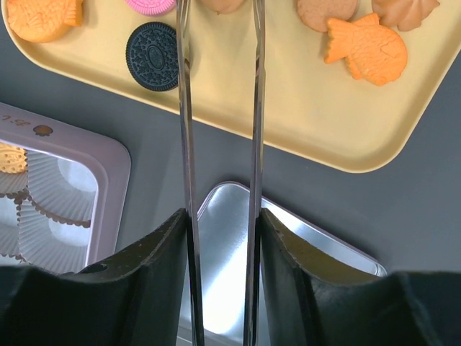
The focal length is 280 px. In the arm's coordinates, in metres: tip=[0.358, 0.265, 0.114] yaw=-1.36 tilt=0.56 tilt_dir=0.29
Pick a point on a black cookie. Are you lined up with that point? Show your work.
Black cookie: at (151, 46)
Where the gripper would land: (230, 164)
Offset right in the picture ≈ -0.056 m
Offset up in the picture ≈ 0.090 m
Picture right, in the arm's axes = (cos(yaw), sin(yaw)) = (cos(-1.36), sin(-1.36)) = (0.209, -0.978)
Picture up, in the arm's axes = (-sin(yaw), cos(yaw)) = (0.978, 0.209)
Move = offset right · picture right + offset up · picture up = -0.056 · (0.209, -0.978) + 0.090 · (0.978, 0.209) = (0.076, 0.074) m
Target = tip + move = (0.358, 0.265) + (0.076, 0.074) = (0.434, 0.339) m
Length of the move = √(0.076² + 0.074²) = 0.106 m
Lined up (within 0.02 m)? 0.106 ≥ 0.02, so no
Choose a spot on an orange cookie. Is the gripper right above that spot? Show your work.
Orange cookie: at (314, 12)
Where the gripper would land: (230, 164)
Offset right in the picture ≈ 0.057 m
Offset up in the picture ≈ 0.112 m
Picture right, in the arm's axes = (cos(yaw), sin(yaw)) = (cos(-1.36), sin(-1.36)) = (0.209, -0.978)
Picture up, in the arm's axes = (-sin(yaw), cos(yaw)) = (0.978, 0.209)
Move = offset right · picture right + offset up · picture up = 0.057 · (0.209, -0.978) + 0.112 · (0.978, 0.209) = (0.121, -0.032) m
Target = tip + move = (0.358, 0.265) + (0.121, -0.032) = (0.479, 0.233) m
Length of the move = √(0.121² + (-0.032)²) = 0.125 m
Lined up (within 0.02 m)? 0.125 ≥ 0.02, so no
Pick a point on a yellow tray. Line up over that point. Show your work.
Yellow tray: at (343, 122)
Where the gripper would land: (230, 164)
Offset right in the picture ≈ 0.089 m
Offset up in the picture ≈ 0.036 m
Picture right, in the arm's axes = (cos(yaw), sin(yaw)) = (cos(-1.36), sin(-1.36)) = (0.209, -0.978)
Picture up, in the arm's axes = (-sin(yaw), cos(yaw)) = (0.978, 0.209)
Move = offset right · picture right + offset up · picture up = 0.089 · (0.209, -0.978) + 0.036 · (0.978, 0.209) = (0.054, -0.080) m
Target = tip + move = (0.358, 0.265) + (0.054, -0.080) = (0.412, 0.185) m
Length of the move = √(0.054² + (-0.080)²) = 0.097 m
Lined up before moving (within 0.02 m)? 0.097 ≥ 0.02, so no
